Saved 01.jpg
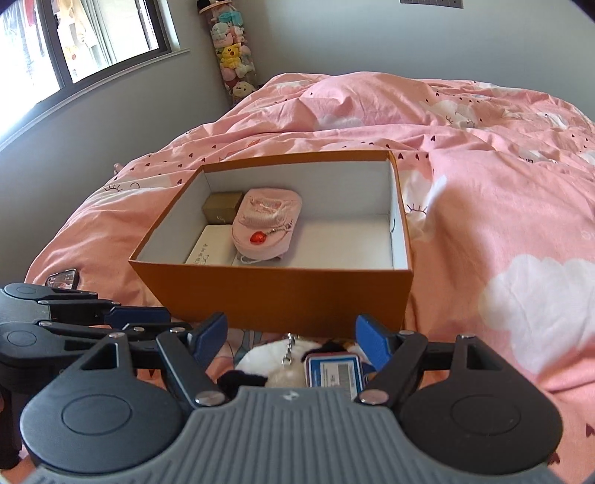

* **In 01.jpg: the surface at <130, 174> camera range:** 57.0 cm
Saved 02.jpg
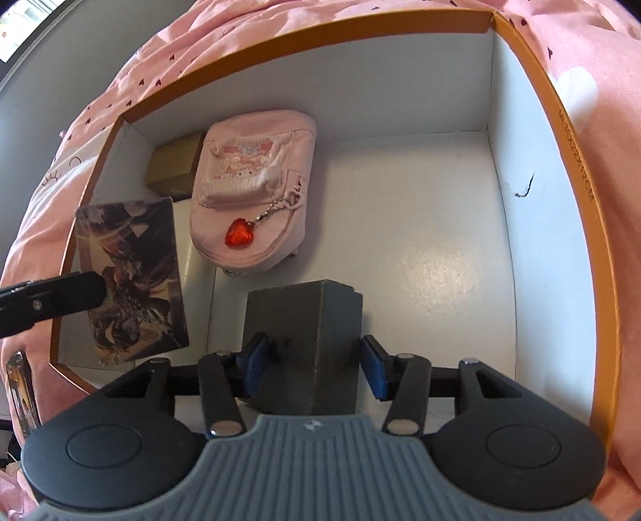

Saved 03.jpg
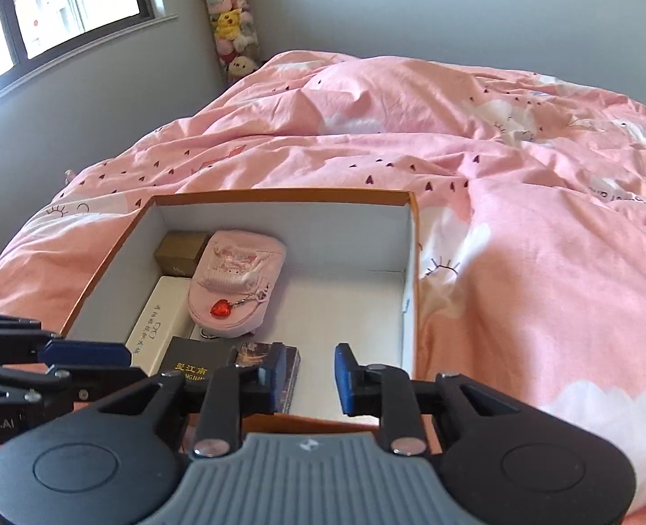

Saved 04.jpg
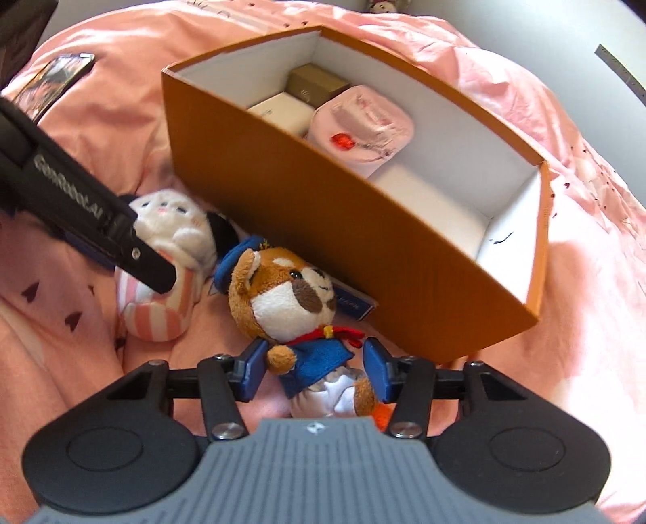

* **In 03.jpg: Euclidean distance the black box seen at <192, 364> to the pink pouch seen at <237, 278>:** 9.7 cm
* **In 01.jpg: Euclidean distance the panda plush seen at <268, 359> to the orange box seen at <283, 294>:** 7.3 cm
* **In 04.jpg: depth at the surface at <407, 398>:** 7.1 cm
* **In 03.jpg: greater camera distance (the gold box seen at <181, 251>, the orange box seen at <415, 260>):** The gold box
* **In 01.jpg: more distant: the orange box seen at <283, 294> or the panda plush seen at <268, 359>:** The orange box
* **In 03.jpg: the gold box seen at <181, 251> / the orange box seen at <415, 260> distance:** 26.2 cm
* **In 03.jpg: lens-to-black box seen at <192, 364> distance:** 29.0 cm
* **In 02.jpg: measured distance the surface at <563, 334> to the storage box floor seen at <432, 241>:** 11.3 cm
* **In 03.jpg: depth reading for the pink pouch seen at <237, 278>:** 32.7 cm
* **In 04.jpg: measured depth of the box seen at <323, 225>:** 18.4 cm
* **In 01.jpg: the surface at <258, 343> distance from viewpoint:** 31.8 cm
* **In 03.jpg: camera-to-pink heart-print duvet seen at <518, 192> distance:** 33.2 cm
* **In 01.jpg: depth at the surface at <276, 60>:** 179.2 cm
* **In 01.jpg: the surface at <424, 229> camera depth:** 38.5 cm
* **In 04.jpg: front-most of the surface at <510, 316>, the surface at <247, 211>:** The surface at <510, 316>
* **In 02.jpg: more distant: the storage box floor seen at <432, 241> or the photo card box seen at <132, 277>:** The storage box floor
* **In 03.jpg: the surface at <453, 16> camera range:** 134.0 cm
